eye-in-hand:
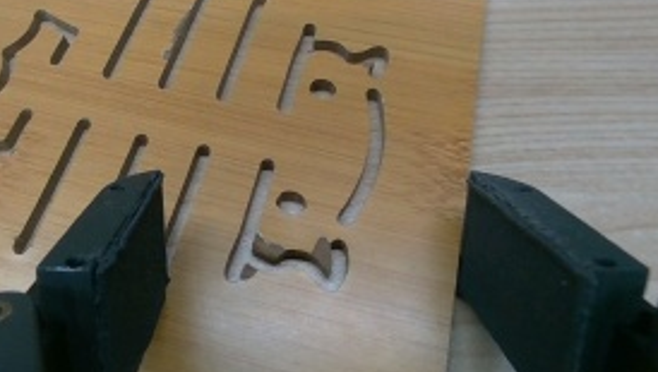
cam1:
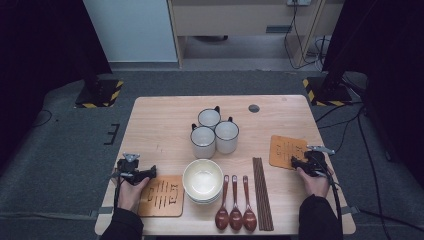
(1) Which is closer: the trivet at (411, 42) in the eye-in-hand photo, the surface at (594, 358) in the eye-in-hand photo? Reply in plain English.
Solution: The surface at (594, 358) in the eye-in-hand photo is closer.
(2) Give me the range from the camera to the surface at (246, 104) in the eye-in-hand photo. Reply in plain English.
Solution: Somewhere near 0.125m.
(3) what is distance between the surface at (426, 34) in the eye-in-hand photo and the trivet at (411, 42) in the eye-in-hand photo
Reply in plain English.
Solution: I'd say 0.005m.
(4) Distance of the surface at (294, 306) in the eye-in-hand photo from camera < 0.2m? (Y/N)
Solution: Y
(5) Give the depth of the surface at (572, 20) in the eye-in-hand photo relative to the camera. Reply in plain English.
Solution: It's 0.144m away.
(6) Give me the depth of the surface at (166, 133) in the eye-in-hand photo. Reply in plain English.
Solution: Around 0.120m.
